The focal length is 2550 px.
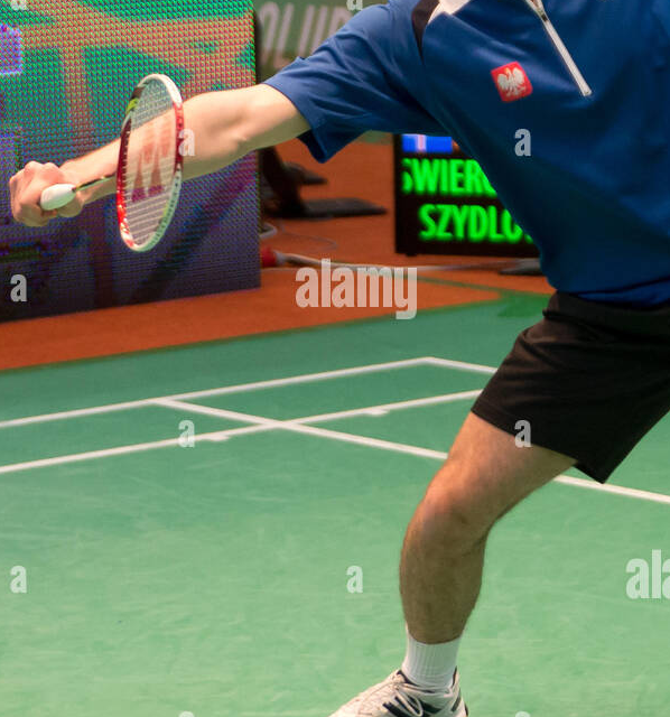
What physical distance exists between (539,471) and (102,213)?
5710 millimetres

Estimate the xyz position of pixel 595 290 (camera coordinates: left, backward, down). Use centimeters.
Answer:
(-48, -468, -12)

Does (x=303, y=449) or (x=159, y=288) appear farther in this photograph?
(x=159, y=288)

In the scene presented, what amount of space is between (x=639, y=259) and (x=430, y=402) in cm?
391

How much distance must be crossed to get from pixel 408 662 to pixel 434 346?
4.31 m

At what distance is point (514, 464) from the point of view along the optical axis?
477cm

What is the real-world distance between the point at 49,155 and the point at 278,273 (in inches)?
51.8

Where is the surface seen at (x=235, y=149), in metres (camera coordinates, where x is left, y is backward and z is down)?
(0.17, -4.35, -0.36)

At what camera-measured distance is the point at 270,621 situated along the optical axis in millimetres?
6041

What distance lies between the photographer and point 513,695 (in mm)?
5486

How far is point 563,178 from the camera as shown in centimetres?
453

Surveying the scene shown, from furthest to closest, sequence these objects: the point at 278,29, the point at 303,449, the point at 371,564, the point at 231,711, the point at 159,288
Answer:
the point at 278,29, the point at 159,288, the point at 303,449, the point at 371,564, the point at 231,711

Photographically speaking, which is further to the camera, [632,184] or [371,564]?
[371,564]

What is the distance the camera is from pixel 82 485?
292 inches

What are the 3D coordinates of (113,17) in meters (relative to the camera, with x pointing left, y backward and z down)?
(0.90, -10.33, -1.38)

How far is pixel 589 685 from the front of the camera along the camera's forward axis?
5536 millimetres

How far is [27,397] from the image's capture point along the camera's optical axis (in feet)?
28.6

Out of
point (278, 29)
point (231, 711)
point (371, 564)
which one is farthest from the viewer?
point (278, 29)

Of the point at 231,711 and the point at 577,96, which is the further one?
the point at 231,711

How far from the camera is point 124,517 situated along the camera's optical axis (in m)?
7.04

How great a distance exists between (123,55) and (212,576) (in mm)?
4346

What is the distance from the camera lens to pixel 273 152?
12348 millimetres

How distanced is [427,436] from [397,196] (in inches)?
124
